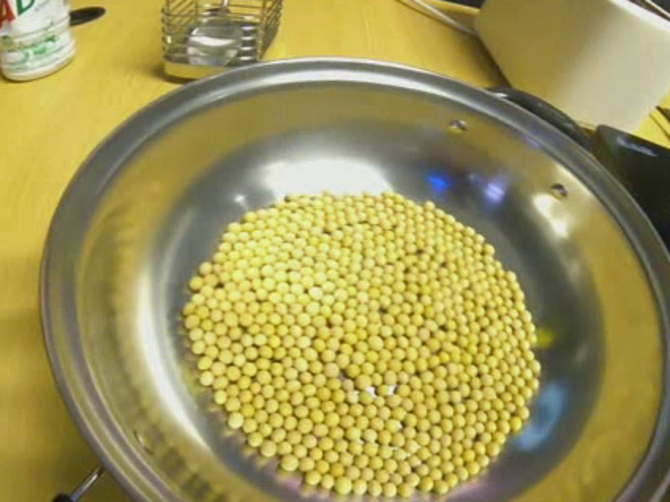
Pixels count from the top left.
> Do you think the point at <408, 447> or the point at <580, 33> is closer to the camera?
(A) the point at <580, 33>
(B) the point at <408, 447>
B
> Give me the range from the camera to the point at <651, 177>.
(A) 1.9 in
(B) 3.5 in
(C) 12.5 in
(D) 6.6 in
C
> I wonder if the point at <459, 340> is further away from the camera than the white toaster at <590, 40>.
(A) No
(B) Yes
A
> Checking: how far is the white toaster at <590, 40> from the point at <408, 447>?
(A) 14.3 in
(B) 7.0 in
A
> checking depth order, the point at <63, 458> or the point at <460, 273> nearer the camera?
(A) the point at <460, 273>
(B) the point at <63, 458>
B
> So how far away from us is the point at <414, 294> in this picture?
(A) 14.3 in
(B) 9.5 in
B
